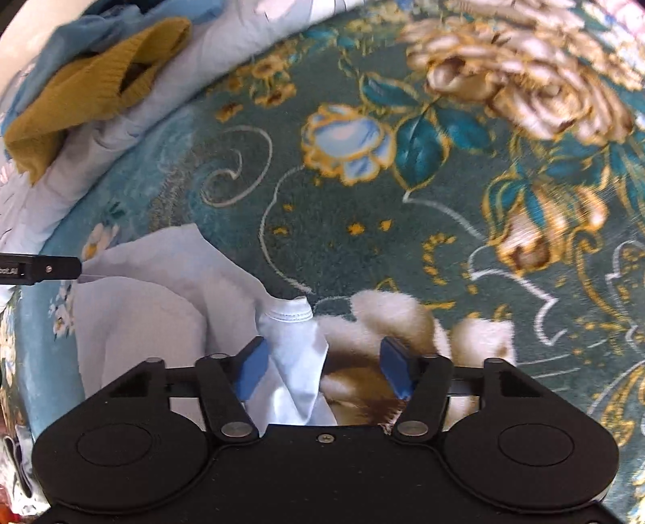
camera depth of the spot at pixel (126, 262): 0.203 m
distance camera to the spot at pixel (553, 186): 0.160 m
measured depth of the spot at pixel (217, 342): 0.170 m
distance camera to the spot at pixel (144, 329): 0.173 m
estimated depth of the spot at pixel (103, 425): 0.047 m
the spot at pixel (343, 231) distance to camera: 0.198 m
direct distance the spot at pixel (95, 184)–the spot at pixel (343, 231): 0.384 m
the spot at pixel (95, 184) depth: 0.326 m
